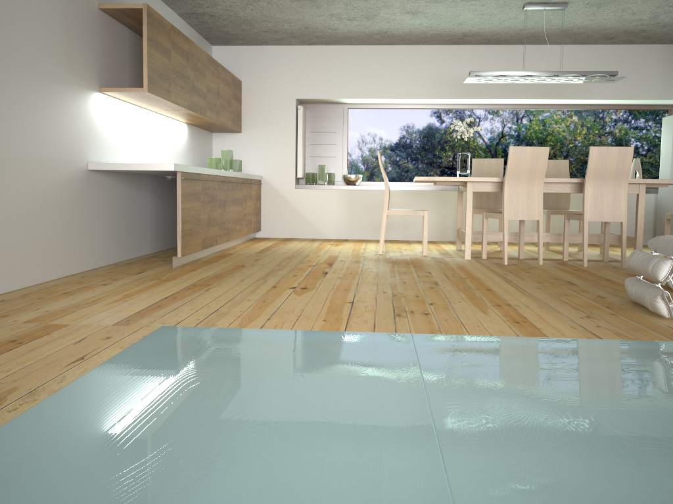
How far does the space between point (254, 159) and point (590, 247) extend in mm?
4257

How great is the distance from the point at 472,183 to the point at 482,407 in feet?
12.7

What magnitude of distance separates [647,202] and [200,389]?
22.9 ft

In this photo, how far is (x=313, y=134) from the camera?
25.6ft

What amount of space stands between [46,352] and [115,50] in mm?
3283

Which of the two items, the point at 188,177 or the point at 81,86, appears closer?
the point at 81,86

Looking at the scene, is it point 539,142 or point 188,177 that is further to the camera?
point 539,142

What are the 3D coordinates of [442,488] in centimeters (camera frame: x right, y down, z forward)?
(22, 53, 120)

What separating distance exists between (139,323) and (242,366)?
857 mm

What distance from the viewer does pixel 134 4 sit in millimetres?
4392

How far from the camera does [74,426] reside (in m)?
1.49

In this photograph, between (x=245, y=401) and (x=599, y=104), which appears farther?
(x=599, y=104)

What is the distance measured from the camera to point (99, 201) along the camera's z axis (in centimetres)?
449

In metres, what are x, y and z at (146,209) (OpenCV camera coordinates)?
(-1.76, -0.23, 5.42)

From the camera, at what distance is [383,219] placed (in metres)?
5.73

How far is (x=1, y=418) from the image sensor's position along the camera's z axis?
1.54 m

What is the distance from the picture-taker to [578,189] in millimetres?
5228

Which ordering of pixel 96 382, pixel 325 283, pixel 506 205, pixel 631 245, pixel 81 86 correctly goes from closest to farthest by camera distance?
pixel 96 382
pixel 325 283
pixel 81 86
pixel 506 205
pixel 631 245

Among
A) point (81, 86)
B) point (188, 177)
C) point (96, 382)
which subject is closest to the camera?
point (96, 382)

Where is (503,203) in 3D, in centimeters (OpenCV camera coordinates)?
(145, -27, 506)

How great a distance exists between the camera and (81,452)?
52.9 inches

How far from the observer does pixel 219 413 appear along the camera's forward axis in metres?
1.59

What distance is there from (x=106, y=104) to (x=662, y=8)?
5275 millimetres
